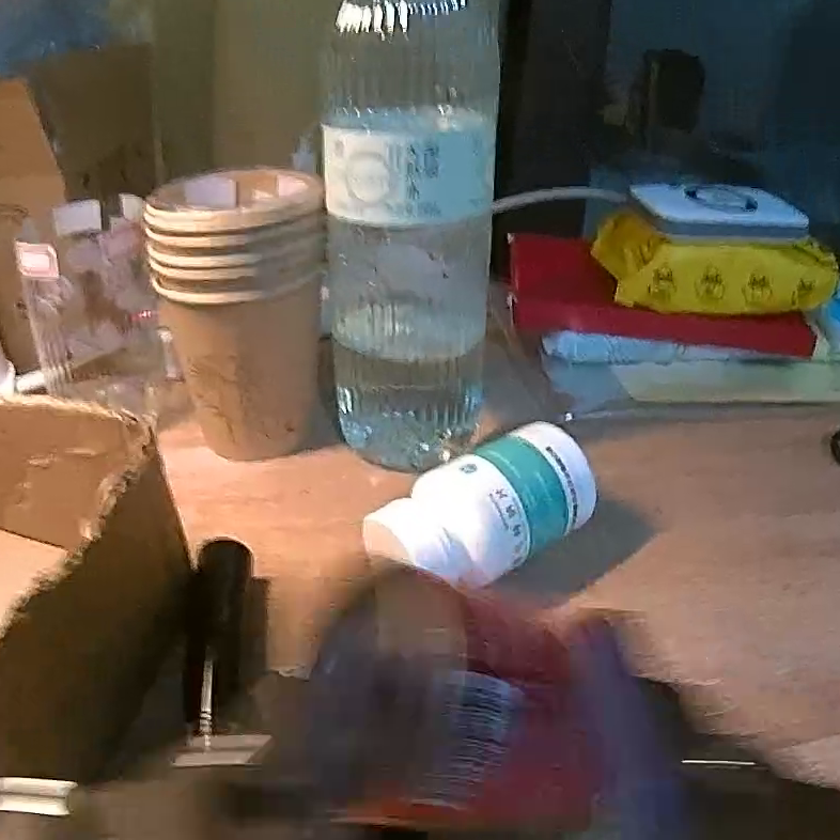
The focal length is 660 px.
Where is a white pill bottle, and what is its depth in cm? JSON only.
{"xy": [496, 503], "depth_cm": 20.8}
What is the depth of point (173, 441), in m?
0.28
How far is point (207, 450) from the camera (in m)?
0.28
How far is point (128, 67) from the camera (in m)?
0.30
